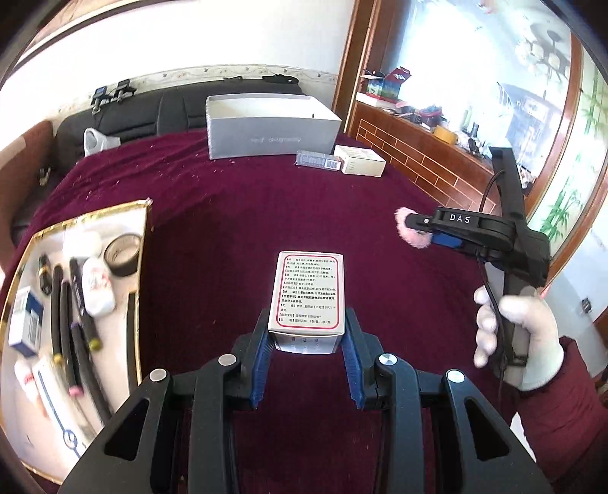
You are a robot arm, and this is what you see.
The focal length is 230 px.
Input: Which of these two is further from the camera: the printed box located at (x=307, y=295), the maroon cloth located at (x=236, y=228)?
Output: Farther: the maroon cloth
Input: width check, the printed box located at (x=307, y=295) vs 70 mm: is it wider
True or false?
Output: False.
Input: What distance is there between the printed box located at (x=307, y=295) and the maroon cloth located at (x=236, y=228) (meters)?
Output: 0.219 m or so.
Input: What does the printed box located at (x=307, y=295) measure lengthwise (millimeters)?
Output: around 52 mm
